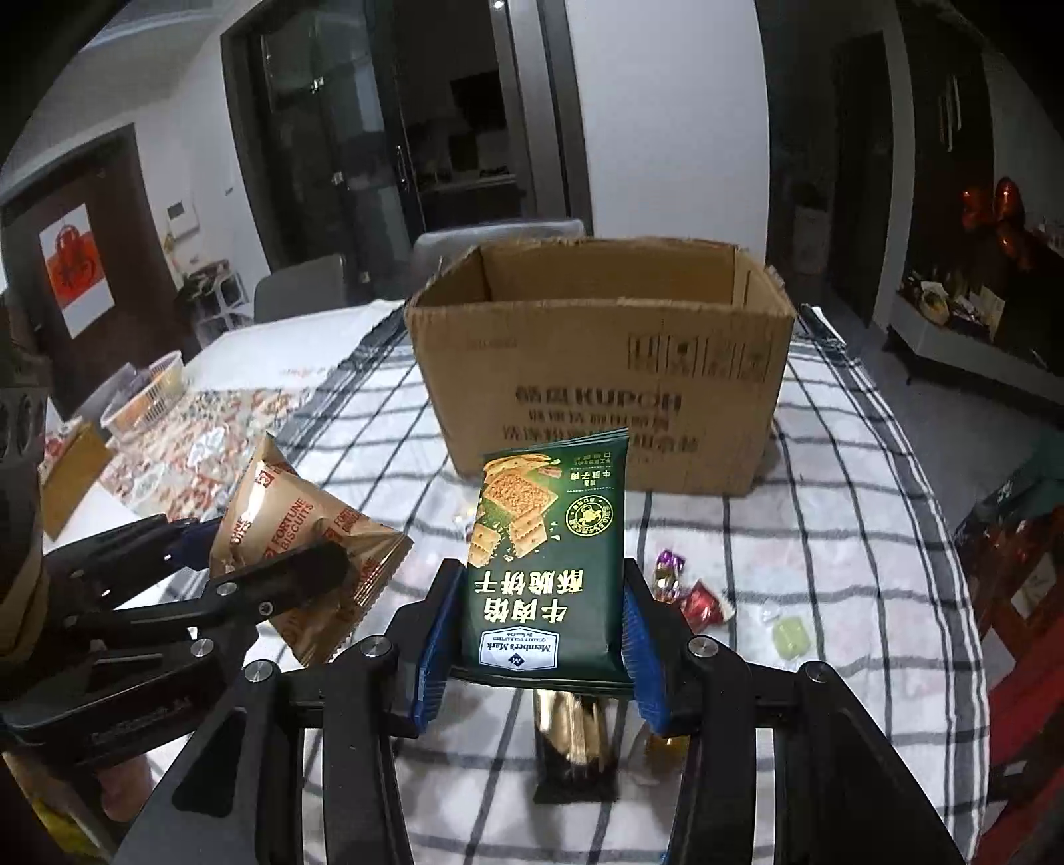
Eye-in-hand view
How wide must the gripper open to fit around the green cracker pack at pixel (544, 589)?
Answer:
approx. 1.7in
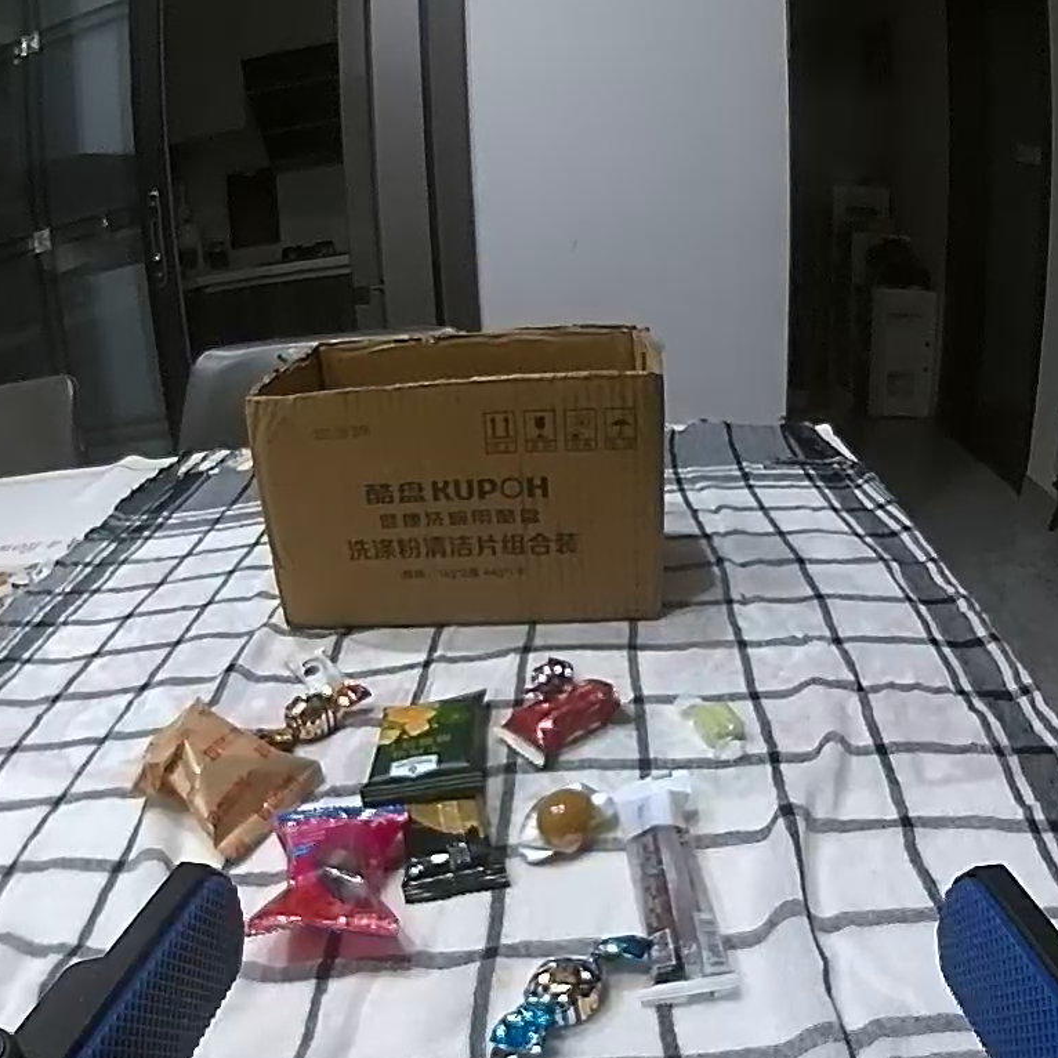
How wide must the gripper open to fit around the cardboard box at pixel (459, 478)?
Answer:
approx. 9.1in
